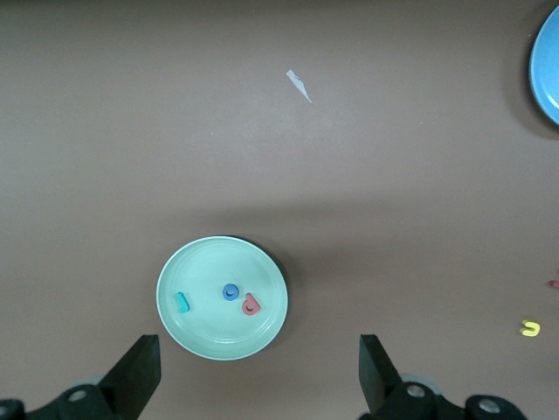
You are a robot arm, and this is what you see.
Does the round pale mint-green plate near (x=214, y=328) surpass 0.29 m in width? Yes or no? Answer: No.
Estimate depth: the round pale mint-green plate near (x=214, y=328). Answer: 538 mm, roughly.
